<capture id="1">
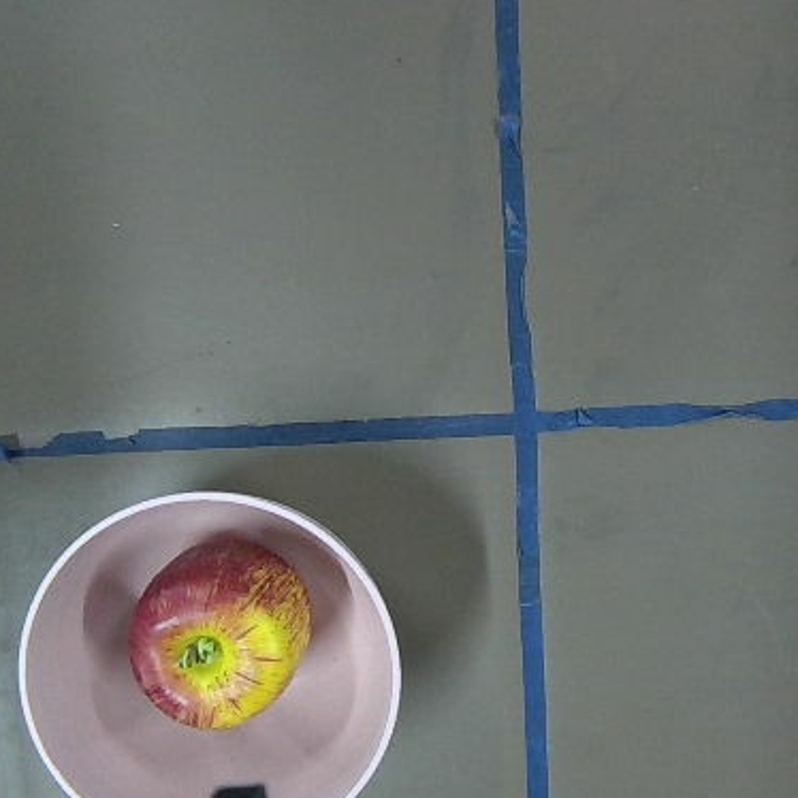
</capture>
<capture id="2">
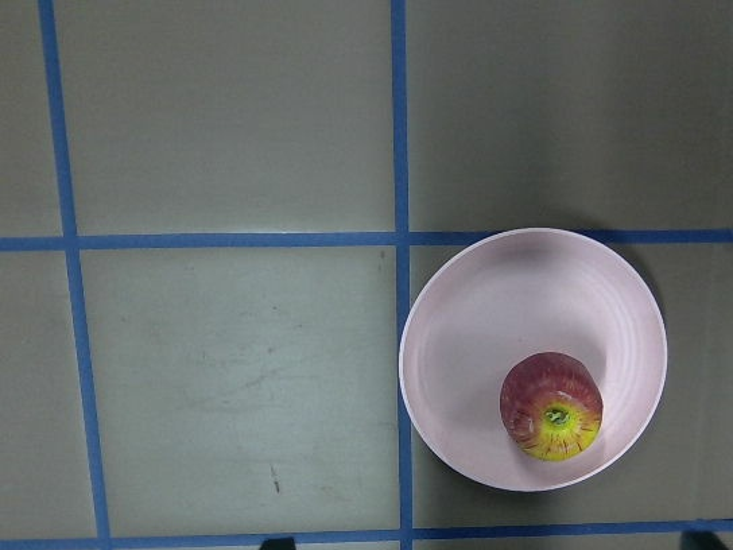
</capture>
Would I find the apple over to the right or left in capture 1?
left
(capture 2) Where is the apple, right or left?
right
